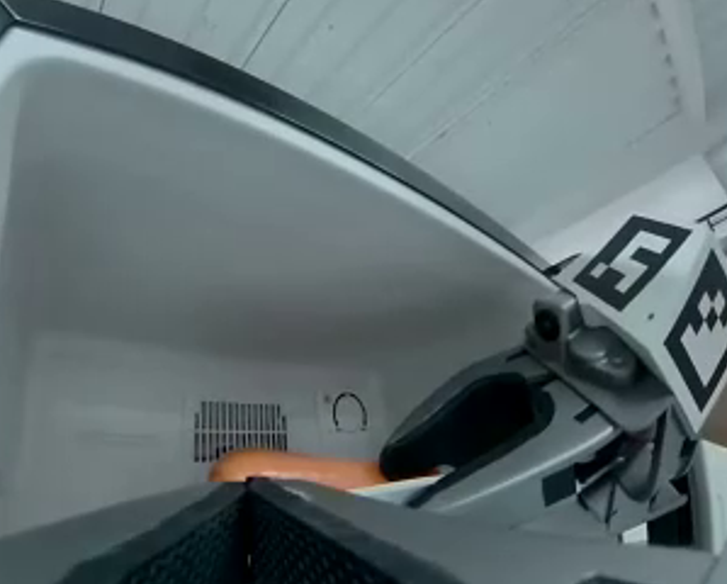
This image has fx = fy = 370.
<question>Pixel (361, 244) and pixel (227, 186): distance?
Options: 21.0 cm | 7.2 cm | 12.3 cm</question>
<answer>7.2 cm</answer>
<question>Quick check: how far is pixel (314, 98) from pixel (489, 156)?
Options: 259.0 cm | 37.6 cm | 136.2 cm | 71.6 cm</question>
<answer>136.2 cm</answer>
<question>Not the pixel distance, the real one: how far is pixel (533, 188) from pixel (200, 356)?
Options: 178.6 cm | 330.0 cm</question>
<answer>330.0 cm</answer>
<question>What's the camera depth reading for pixel (533, 188)?
Options: 834.3 cm | 503.8 cm | 304.2 cm | 1381.6 cm</question>
<answer>304.2 cm</answer>
<question>Give me the range from the camera to pixel (489, 156).
Options: 261.9 cm | 1458.6 cm | 464.3 cm | 822.9 cm</question>
<answer>261.9 cm</answer>
<question>Which is farther away in this picture, pixel (361, 244) or pixel (314, 98)?
Options: pixel (361, 244) | pixel (314, 98)</question>
<answer>pixel (314, 98)</answer>
<question>Depth estimate for pixel (227, 186), please.
Options: 12.1 cm | 41.9 cm | 6.5 cm | 22.6 cm</question>
<answer>12.1 cm</answer>
<question>distance camera pixel (545, 276)
Options: 28.0 cm | 184.8 cm | 98.6 cm | 52.6 cm</question>
<answer>28.0 cm</answer>
